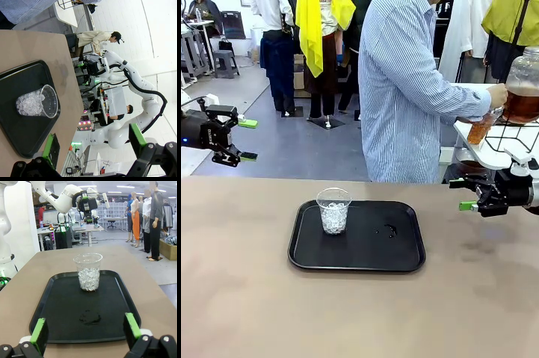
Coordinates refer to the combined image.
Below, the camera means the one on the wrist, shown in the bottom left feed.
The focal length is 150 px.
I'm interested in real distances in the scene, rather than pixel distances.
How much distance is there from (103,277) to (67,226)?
2971 millimetres

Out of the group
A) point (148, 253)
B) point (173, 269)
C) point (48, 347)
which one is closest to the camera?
point (48, 347)

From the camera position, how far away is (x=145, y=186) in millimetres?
5108

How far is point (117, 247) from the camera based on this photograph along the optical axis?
0.900 metres

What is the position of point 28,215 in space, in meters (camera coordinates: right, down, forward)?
(-0.770, -0.708, 1.699)

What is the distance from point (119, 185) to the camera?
201.52 inches

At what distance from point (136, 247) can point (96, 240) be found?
4.476 feet

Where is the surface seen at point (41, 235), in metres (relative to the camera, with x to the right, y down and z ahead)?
(-0.989, -0.745, 2.954)

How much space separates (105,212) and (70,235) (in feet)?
9.364

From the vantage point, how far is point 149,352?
90 millimetres

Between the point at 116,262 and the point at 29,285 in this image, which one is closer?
the point at 29,285

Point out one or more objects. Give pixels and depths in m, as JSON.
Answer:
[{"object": "iced cup", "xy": [87, 271], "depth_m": 0.412}, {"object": "black tray", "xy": [54, 305], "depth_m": 0.392}, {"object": "table", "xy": [18, 305], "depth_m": 0.398}]

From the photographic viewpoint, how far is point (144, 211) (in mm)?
3120

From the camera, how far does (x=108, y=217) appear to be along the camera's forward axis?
5.634 metres

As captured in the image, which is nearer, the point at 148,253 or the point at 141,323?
the point at 141,323

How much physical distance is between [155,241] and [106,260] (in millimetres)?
2605

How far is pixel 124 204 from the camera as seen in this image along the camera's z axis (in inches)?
216.54

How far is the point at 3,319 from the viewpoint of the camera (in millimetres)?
334
